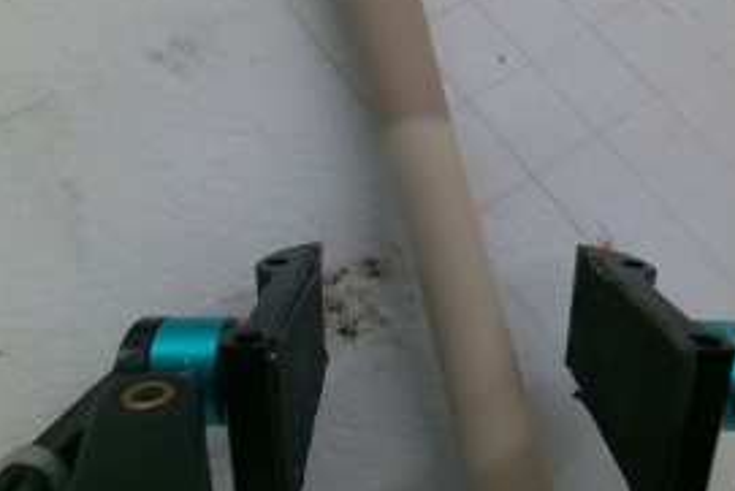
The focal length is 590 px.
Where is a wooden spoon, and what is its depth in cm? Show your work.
Pixel: (454, 264)
Edge pixels: (415, 271), (486, 253)
Apparent size = sqrt((486 - 415)^2 + (271 - 253)^2) = 73 px
Real size ≈ 1.4 cm
Depth = focal length * real size / apparent size = 590 * 1.4 / 73 = 11.3 cm
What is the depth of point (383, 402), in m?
0.112
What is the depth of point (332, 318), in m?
0.118
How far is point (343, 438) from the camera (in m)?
0.109
